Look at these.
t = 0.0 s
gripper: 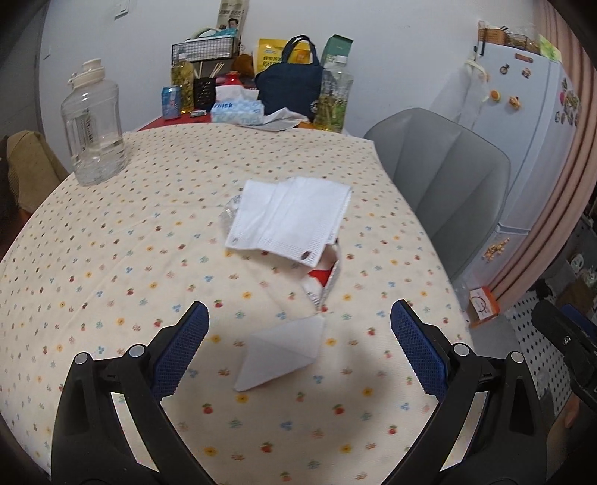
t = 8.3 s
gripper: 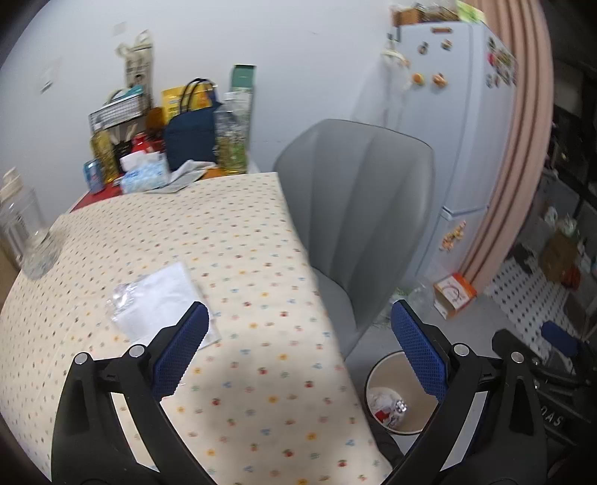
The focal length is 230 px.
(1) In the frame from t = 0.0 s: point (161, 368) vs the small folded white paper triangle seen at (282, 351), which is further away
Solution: The small folded white paper triangle seen at (282, 351) is further away.
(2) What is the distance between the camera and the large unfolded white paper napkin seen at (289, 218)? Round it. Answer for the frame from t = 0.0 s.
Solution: Somewhere near 20 centimeters.
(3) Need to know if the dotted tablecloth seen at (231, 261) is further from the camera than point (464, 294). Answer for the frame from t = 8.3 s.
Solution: No
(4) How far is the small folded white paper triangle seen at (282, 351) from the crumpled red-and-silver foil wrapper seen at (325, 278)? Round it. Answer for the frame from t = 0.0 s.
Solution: Somewhere around 8 centimeters.
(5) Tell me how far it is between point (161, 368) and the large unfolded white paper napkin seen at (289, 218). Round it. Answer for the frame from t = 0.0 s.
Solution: The distance is about 16 centimeters.
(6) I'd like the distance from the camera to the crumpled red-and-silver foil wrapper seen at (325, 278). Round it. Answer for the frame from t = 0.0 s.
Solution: Estimated at 21 centimeters.
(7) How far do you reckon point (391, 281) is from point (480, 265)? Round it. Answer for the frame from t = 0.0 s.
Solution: Best guess: 109 centimeters.
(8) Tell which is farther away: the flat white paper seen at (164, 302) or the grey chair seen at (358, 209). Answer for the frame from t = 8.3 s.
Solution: The grey chair is the more distant one.
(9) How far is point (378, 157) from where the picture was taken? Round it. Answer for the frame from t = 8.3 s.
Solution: It's 54 centimeters away.
